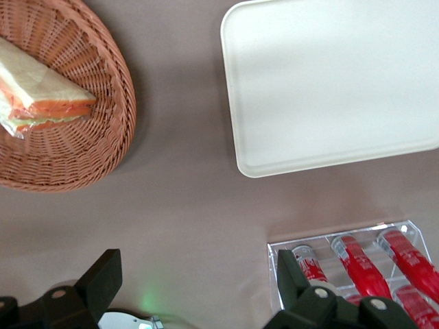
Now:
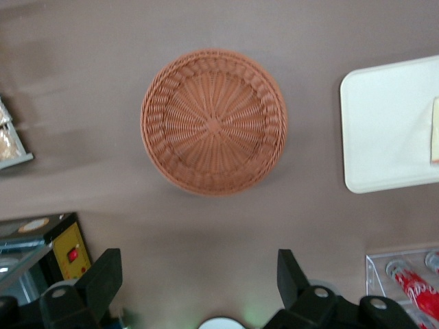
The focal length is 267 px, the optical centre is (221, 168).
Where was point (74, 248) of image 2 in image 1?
out of view
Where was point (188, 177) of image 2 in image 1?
[11, 164]
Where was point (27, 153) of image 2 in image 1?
out of view
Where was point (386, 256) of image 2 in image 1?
[291, 242]
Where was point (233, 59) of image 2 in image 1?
out of view
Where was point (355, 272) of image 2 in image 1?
[257, 259]
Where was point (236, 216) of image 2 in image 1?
[102, 207]
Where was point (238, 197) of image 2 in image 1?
[99, 185]
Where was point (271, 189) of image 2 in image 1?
[142, 174]
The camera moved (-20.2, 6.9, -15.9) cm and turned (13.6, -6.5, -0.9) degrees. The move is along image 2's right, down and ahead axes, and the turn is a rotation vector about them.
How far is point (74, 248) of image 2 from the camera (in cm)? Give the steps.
Match in image 1: out of view, so can't triangulate
Estimated depth: about 62.4 cm
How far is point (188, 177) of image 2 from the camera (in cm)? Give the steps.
Match in image 1: (11, 164)
Lens distortion: small
Without the rotation = (11, 164) rotated by (-13.6, 6.5, 0.9) degrees = (52, 223)
Shift in x = 52 - 188 = -136 px
Pixels from centre = 52 - 221 = -169 px
Depth = (focal length * move right - pixels from centre * move ahead) / shift = (267 * (-20.2) - (-169) * (-15.9)) / (-136) = (-5393.4 - 2687.1) / (-136) = -8080.5 / (-136) = 59.4 cm
